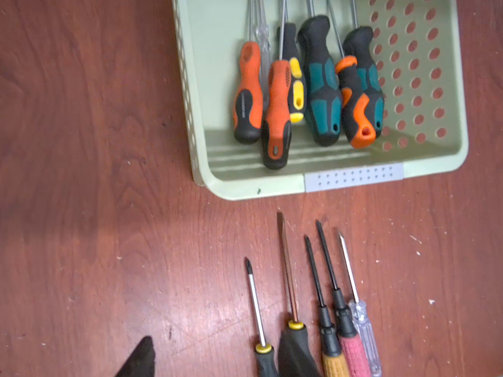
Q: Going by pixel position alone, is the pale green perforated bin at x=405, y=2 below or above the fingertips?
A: Above
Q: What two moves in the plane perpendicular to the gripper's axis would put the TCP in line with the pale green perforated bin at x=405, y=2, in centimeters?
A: 16.6 cm right / 13.3 cm up
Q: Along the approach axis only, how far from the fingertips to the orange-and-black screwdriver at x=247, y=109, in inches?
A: Approximately 6.3 in
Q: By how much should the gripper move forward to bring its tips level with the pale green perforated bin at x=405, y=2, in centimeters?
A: Approximately 21.2 cm
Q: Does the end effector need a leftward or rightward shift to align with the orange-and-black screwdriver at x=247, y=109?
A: Right
